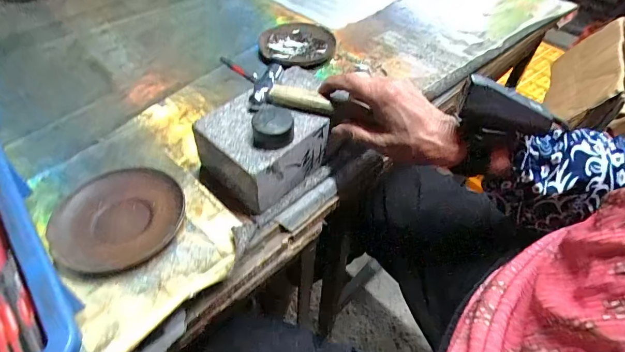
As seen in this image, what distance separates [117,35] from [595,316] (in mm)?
642

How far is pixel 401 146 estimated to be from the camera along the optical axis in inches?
12.65

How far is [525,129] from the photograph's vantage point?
29.2 cm

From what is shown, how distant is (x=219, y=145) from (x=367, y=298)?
0.670m

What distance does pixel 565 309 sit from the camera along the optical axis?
0.192m

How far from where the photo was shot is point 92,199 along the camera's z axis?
13.78 inches

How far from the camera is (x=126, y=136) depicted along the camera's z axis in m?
0.429

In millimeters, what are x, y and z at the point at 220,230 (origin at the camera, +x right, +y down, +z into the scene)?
(-86, 51, 343)

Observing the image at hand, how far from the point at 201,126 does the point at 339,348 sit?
0.649m

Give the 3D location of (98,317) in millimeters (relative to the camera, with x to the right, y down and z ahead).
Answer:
(-171, 113, 292)

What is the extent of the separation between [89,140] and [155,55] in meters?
0.186

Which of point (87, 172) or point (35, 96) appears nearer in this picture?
point (87, 172)

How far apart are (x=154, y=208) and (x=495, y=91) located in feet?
1.039

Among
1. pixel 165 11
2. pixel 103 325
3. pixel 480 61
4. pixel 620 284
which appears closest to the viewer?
pixel 620 284

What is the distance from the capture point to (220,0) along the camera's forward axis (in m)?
0.668

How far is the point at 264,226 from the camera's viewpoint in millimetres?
352

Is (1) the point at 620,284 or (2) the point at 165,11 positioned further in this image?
(2) the point at 165,11

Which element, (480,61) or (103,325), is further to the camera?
(480,61)

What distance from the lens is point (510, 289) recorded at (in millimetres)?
266

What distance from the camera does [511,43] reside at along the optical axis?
1.915 ft

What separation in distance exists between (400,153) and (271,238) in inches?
5.77

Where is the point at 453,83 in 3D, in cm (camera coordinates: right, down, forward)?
(19.7, -12.9, 51.0)

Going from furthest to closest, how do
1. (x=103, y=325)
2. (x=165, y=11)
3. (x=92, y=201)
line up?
1. (x=165, y=11)
2. (x=92, y=201)
3. (x=103, y=325)
